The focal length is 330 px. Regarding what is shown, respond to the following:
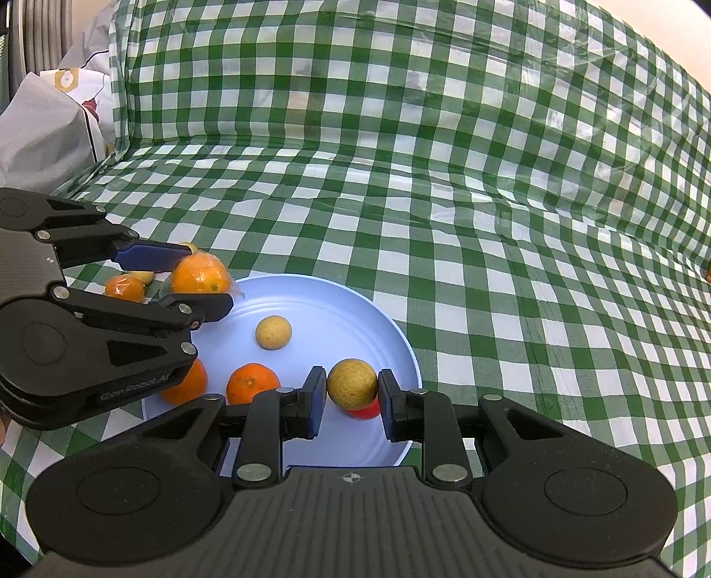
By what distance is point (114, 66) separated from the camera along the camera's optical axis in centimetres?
39.1

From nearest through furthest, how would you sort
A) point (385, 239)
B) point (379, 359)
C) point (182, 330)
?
point (182, 330) < point (379, 359) < point (385, 239)

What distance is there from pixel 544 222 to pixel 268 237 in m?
0.405

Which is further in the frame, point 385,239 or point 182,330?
point 385,239

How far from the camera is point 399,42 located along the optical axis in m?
0.412

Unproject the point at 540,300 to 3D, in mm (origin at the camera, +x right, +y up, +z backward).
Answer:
(216, -3, -341)

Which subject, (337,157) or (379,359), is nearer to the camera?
(379,359)

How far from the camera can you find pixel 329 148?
53.0 centimetres

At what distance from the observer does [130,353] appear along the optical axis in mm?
104

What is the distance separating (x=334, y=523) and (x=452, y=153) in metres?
0.574

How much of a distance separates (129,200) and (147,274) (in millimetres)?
193

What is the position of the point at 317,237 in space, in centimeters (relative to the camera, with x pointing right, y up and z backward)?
(-4.0, 6.8, -37.2)

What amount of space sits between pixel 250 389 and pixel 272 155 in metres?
0.423

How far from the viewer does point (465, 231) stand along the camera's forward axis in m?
0.416

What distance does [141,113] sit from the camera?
0.481m

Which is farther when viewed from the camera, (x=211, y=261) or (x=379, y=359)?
(x=379, y=359)

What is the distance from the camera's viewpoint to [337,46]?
42.0 centimetres

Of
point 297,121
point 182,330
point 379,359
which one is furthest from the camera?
point 297,121

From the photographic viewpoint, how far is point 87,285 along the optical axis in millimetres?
282

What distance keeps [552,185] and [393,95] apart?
0.324 m

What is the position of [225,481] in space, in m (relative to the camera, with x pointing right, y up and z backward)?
(-0.025, -0.036, -0.054)

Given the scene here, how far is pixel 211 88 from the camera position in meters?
0.466

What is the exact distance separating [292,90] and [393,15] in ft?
0.699
